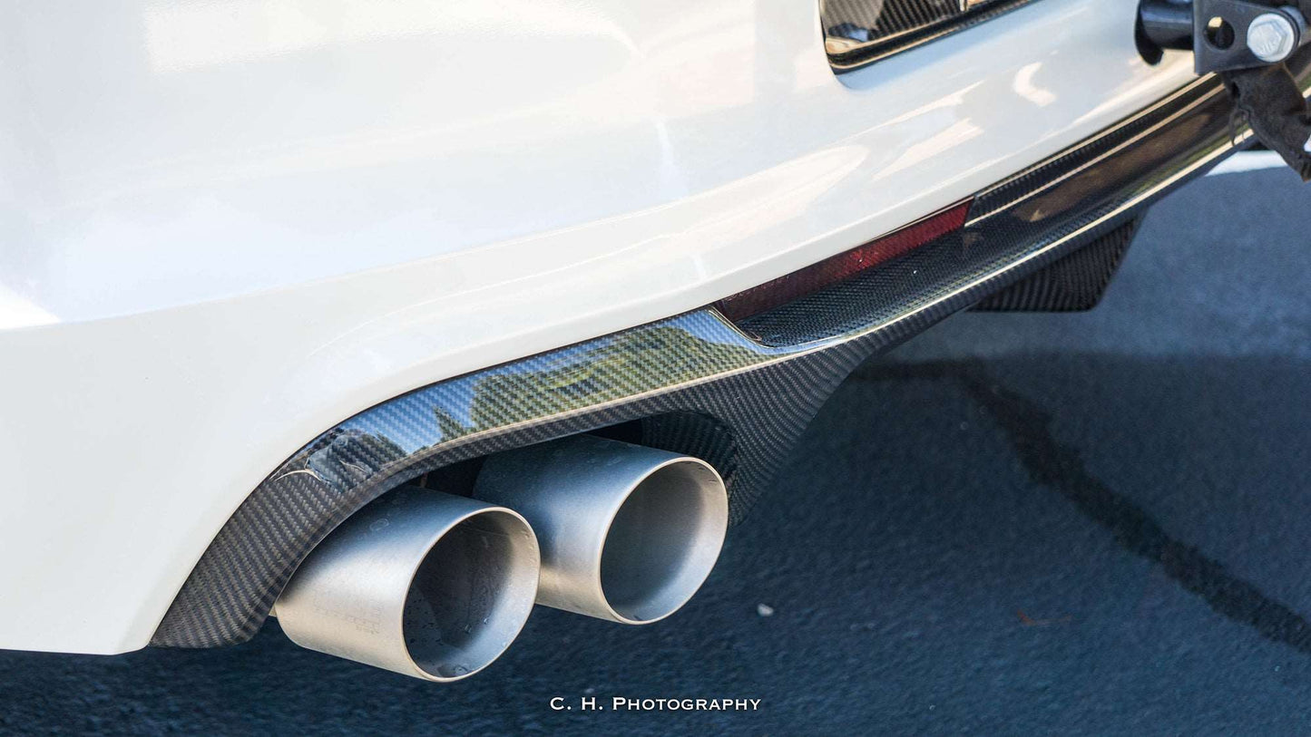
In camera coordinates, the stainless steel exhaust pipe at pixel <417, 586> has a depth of 110.4 centimetres.
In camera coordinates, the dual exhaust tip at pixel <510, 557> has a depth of 107.5 centimetres.
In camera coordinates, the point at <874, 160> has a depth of 110.5 centimetres.
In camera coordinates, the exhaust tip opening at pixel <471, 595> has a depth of 108.8 centimetres.
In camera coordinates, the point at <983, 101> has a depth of 114.7 centimetres.
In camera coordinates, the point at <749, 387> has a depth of 108.8 centimetres.
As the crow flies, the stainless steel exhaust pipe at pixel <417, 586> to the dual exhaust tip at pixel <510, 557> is 6.1 centimetres.
